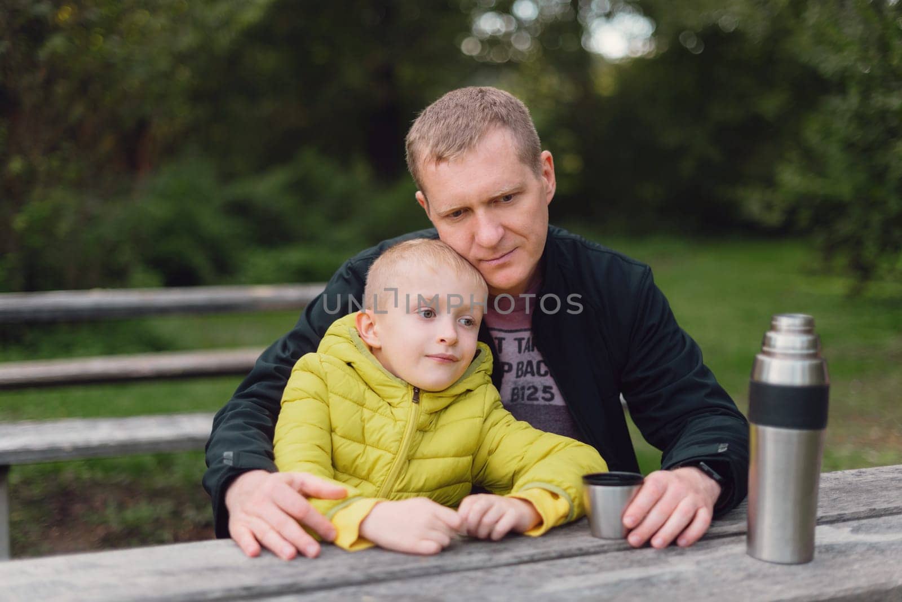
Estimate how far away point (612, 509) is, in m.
1.38
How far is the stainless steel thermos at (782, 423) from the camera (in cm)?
123.8
